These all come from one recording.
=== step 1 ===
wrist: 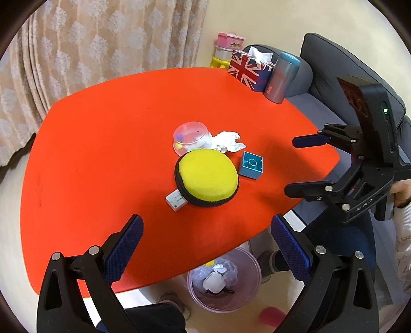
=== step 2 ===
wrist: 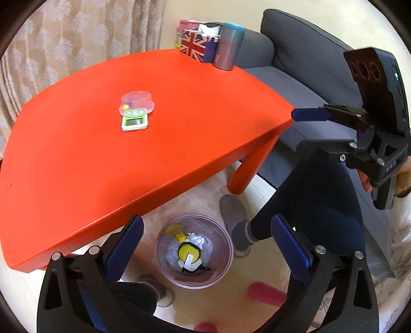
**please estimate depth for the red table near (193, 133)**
About 22.7 cm.

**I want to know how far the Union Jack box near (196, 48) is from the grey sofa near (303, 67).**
About 69.1 cm.

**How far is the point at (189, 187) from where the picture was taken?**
About 21.8 cm.

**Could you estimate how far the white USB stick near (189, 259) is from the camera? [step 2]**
About 47.1 cm.

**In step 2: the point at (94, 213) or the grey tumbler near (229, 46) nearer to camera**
The point at (94, 213).

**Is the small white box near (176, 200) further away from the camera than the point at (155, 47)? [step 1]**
No.

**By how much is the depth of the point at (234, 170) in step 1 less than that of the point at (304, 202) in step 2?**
9.0 cm.

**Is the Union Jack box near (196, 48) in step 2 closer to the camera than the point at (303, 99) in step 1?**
Yes.

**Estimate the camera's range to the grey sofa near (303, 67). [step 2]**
About 64.2 cm.

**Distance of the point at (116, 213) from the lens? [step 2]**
About 14.6 cm.

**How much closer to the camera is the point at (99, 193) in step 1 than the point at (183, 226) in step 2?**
36.3 cm.

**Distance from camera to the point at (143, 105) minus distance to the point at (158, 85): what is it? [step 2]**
About -6.4 cm.

